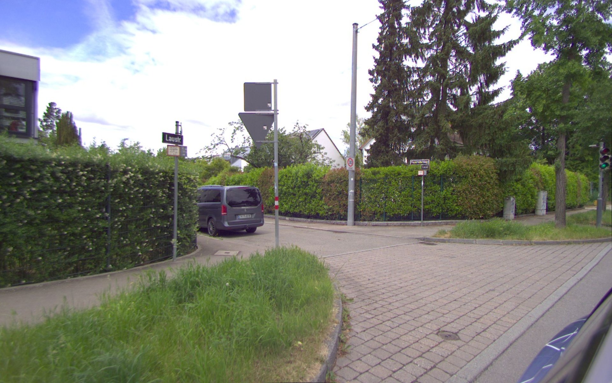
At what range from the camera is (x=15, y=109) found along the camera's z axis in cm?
1268

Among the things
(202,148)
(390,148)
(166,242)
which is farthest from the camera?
(202,148)

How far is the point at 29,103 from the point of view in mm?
12887

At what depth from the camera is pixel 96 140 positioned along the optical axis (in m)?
5.26

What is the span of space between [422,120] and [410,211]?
575cm

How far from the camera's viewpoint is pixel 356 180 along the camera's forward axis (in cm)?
1518

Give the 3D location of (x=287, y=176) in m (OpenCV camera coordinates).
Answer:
(-0.89, -0.62, 18.91)

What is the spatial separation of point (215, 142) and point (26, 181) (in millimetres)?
19147

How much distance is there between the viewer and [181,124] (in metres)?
5.94

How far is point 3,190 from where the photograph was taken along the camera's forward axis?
13.8 feet

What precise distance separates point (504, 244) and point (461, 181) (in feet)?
15.8

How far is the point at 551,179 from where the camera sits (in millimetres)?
20026

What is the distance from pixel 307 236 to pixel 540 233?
7.51 m

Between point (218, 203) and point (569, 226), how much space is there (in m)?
12.2

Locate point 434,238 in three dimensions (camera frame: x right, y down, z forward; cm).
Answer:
(444, 162, 1056)

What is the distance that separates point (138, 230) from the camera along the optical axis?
6164mm

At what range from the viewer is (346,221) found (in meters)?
15.3

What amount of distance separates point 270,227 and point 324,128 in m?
30.2

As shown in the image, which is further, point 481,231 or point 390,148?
point 390,148

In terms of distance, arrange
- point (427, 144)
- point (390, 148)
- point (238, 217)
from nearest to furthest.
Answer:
point (238, 217)
point (390, 148)
point (427, 144)

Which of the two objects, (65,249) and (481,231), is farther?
(481,231)

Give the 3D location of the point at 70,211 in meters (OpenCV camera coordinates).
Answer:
(-3.42, 0.33, 4.69)

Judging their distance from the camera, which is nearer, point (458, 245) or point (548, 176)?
point (458, 245)
